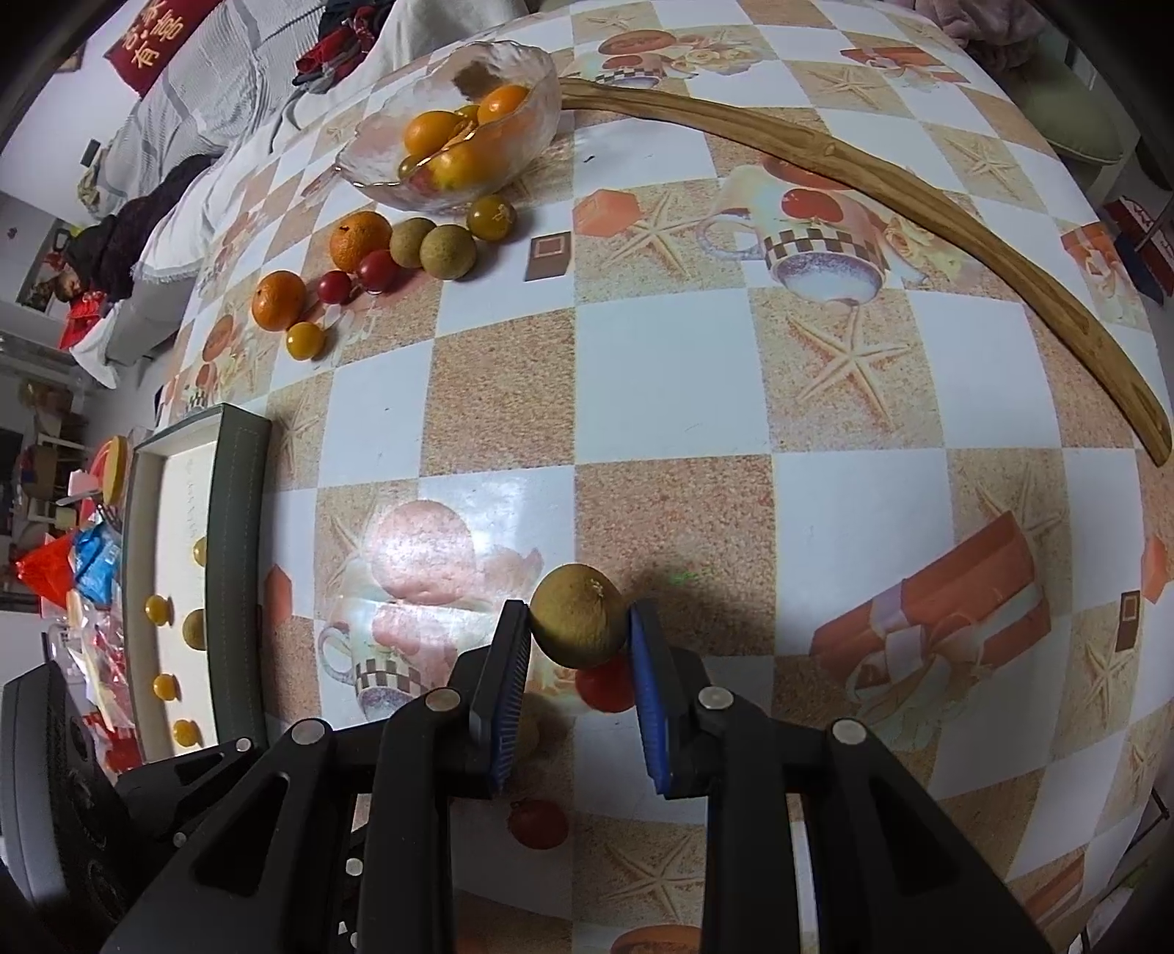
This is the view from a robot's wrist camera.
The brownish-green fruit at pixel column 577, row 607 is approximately 26 millimeters in width.
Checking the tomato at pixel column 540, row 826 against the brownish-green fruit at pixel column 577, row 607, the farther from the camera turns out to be the tomato.
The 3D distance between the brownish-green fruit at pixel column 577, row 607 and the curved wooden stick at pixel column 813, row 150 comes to 206 millimeters.
